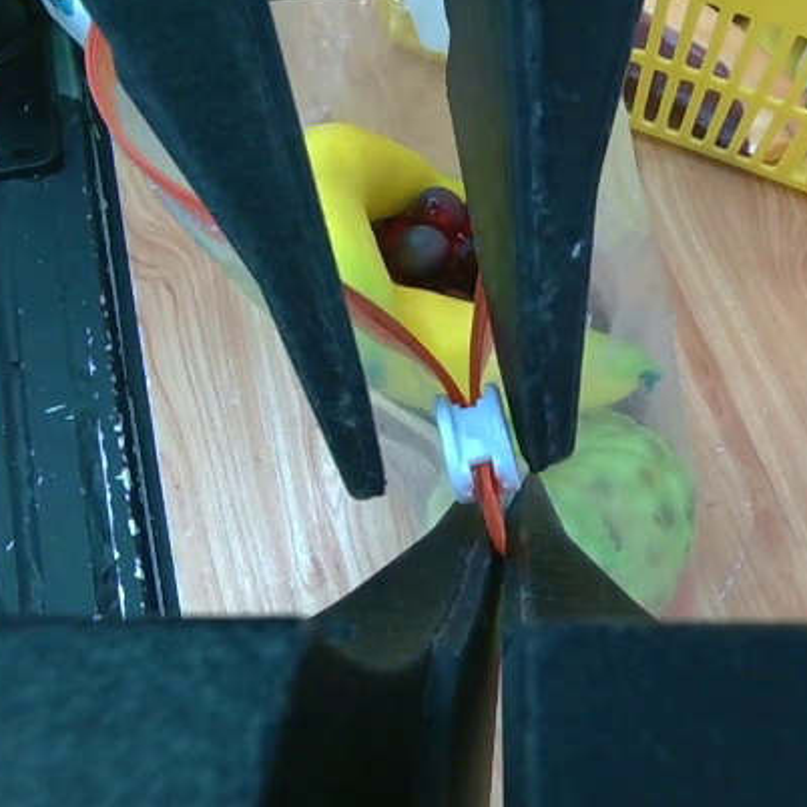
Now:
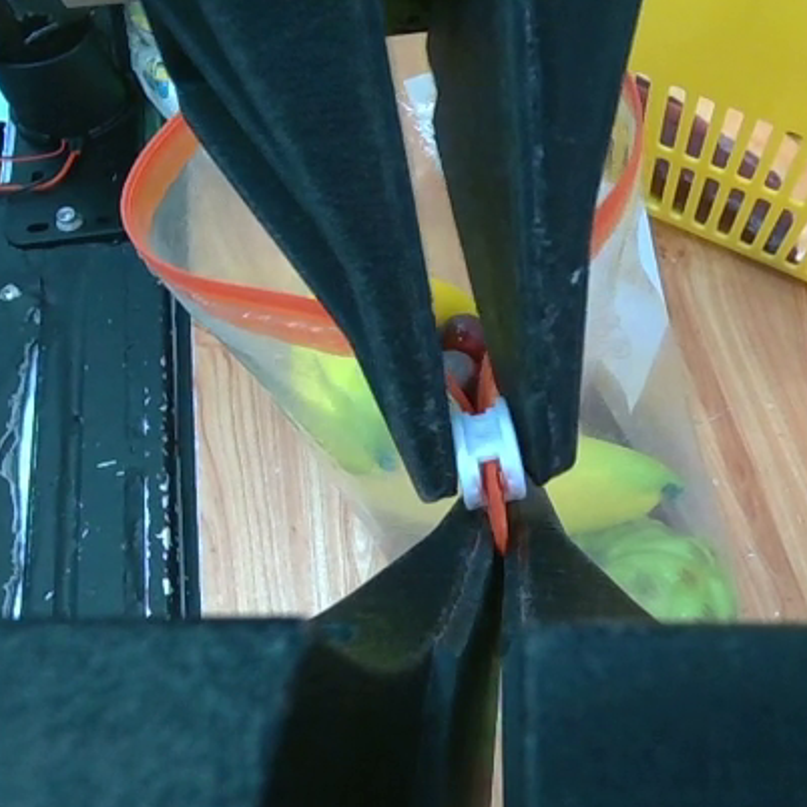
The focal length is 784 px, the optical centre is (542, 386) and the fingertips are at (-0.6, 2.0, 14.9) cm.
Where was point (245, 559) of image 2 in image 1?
[211, 493]
